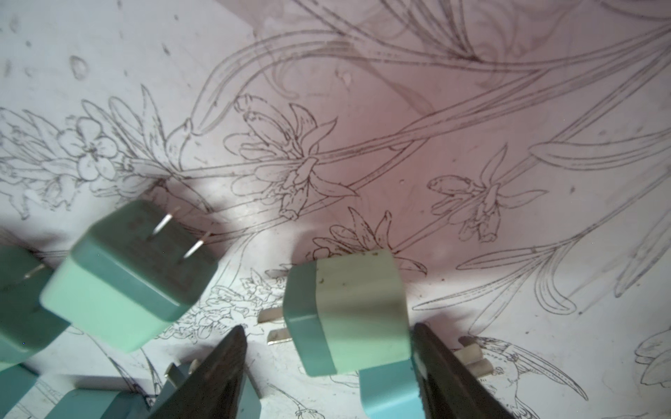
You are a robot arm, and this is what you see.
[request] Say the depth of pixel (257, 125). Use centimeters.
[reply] Depth: 8.5 cm.
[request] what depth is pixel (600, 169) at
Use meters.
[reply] About 0.091 m from the camera.
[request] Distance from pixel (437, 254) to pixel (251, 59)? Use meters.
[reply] Roughly 0.103 m.
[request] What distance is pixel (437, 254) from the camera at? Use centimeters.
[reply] Roughly 10.7 cm.
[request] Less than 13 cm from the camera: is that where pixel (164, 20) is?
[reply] yes
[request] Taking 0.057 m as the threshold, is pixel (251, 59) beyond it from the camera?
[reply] yes
